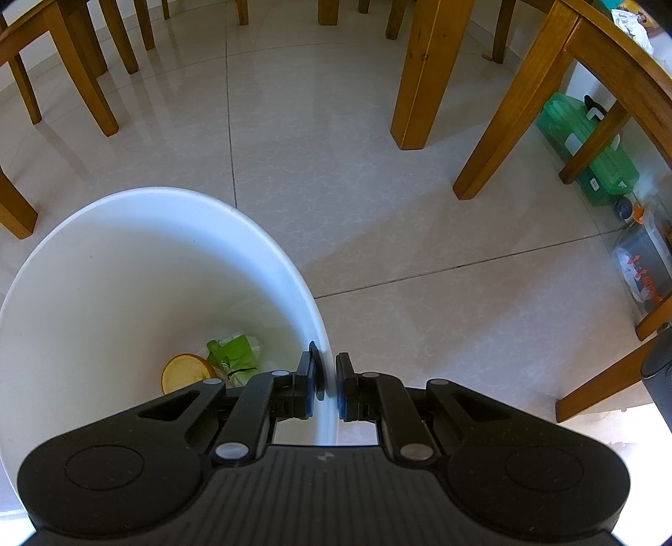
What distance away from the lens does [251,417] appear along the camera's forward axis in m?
0.07

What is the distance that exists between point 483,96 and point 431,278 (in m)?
0.64

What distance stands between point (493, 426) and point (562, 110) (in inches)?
36.44

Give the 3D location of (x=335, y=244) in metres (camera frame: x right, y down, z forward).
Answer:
(0.014, -0.060, 0.477)

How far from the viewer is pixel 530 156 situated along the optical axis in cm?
60.1

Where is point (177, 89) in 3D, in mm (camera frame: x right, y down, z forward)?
(-401, -522, 645)

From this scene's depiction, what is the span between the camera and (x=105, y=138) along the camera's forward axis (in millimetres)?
577

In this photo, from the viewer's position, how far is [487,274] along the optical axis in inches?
18.52

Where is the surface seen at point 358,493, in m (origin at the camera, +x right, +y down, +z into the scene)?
(0.006, 0.036, 0.045)

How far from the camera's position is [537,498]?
3.5 cm

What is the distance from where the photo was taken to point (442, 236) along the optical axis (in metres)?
0.49

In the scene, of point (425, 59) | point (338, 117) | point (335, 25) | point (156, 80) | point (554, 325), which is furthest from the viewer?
point (335, 25)

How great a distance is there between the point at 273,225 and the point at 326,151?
0.628ft

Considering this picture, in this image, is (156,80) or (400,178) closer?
(400,178)

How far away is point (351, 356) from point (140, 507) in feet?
1.28

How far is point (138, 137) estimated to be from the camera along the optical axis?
572 mm

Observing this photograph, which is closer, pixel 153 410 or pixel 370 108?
pixel 153 410

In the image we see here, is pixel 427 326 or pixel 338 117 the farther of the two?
pixel 338 117

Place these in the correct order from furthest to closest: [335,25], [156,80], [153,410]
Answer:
1. [335,25]
2. [156,80]
3. [153,410]

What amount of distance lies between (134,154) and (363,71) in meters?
0.61

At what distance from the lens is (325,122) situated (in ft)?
1.94

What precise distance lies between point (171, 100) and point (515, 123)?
0.77 m

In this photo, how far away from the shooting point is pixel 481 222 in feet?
1.67
